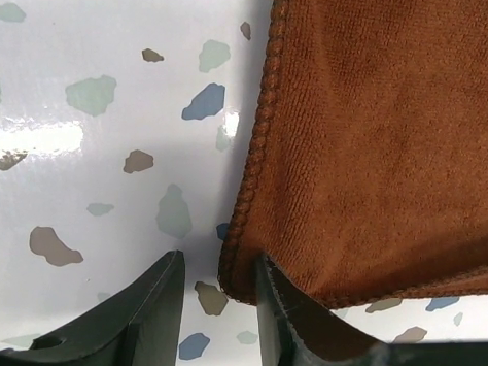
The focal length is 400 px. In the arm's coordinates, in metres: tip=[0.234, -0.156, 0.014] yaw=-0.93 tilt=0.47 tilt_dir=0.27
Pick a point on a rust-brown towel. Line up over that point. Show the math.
Rust-brown towel: at (404, 169)
Going straight down, the gripper lands at: (217, 258)
Offset right in the image ≈ 0.071 m
Offset up in the image ≈ 0.030 m
Image right, in the arm's axes = (cos(yaw), sin(yaw)) = (cos(-0.93), sin(-0.93)) = (0.598, -0.802)
Image up, in the arm's axes = (-sin(yaw), cos(yaw)) = (0.802, 0.598)
Move = offset right * image right + offset up * image up = 0.071 * (0.598, -0.802) + 0.030 * (0.802, 0.598) = (0.067, -0.039) m
Goal = tip + move = (0.234, -0.156) + (0.067, -0.039) = (0.301, -0.195) m
Length of the move = sqrt(0.067^2 + (-0.039)^2) = 0.078 m
Lined up already (within 0.02 m)? 0.078 >= 0.02, so no
